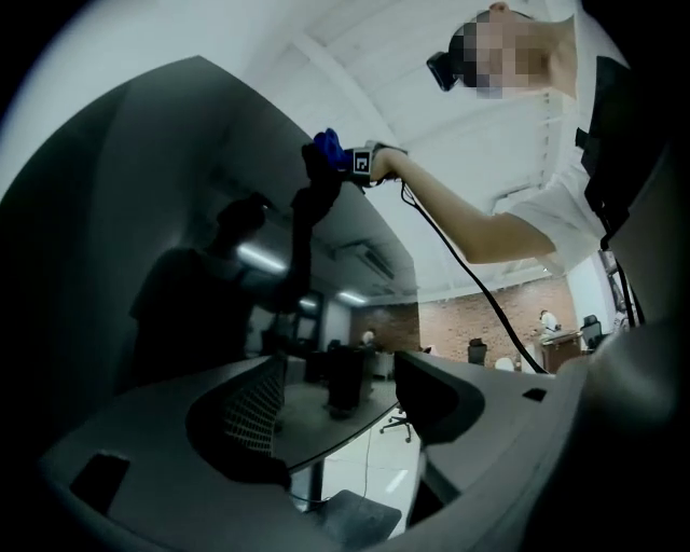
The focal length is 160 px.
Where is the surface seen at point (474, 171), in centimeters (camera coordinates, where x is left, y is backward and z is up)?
(-153.5, -142.1, 120.0)

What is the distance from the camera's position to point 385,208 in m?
2.14

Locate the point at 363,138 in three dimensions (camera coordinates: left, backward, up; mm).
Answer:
(-193, -1306, 1313)

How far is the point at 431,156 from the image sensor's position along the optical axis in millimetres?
1388

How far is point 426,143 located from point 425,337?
15.982 ft

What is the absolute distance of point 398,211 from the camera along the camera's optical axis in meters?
2.18

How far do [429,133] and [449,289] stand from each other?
466.6cm

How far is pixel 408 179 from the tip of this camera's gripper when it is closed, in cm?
34.2

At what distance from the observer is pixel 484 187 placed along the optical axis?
61.55 inches

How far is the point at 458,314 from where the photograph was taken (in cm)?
418.8

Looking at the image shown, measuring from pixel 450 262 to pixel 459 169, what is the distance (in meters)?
2.33

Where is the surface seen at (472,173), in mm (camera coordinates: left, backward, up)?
(-1515, -1440, 1192)

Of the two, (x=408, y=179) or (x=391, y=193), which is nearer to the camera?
(x=408, y=179)

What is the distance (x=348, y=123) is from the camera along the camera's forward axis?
117.7 centimetres

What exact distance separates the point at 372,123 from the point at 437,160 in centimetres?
86.9

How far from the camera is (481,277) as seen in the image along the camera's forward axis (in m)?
3.77

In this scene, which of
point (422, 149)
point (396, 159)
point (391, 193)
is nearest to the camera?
point (396, 159)

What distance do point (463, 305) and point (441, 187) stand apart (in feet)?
17.42

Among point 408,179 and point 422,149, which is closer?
point 408,179

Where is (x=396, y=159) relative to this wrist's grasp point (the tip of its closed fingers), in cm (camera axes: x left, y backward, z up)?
(-10.4, -18.9, 30.1)

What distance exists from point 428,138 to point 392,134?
361mm

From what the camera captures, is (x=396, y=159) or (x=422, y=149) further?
(x=422, y=149)

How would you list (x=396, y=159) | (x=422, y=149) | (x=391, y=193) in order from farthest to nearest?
1. (x=391, y=193)
2. (x=422, y=149)
3. (x=396, y=159)

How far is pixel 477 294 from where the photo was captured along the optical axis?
4056 mm

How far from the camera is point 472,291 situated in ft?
13.49
